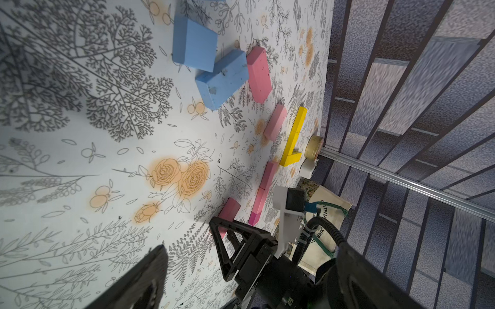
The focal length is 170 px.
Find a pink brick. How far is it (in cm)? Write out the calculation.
Pixel: (270, 169)
Opposite edges: (263, 188), (273, 162)
Size in the image = √((273 − 263)² + (188 − 162)²) = 28 px
Physical size ≈ 6.0 cm
Depth = focal length × physical size / size in the image = 170 × 6.0 / 28 = 36.4 cm
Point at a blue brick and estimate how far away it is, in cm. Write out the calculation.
Pixel: (195, 40)
Opposite edges: (173, 39), (216, 46)
Size in the image = √((216 − 173)² + (46 − 39)²) = 44 px
Physical size ≈ 3.3 cm
Depth = focal length × physical size / size in the image = 170 × 3.3 / 44 = 12.8 cm
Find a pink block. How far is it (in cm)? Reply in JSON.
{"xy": [260, 82], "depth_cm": 22.2}
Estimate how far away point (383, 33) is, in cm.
42.0
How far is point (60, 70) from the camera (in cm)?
8.9
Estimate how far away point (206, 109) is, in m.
0.182
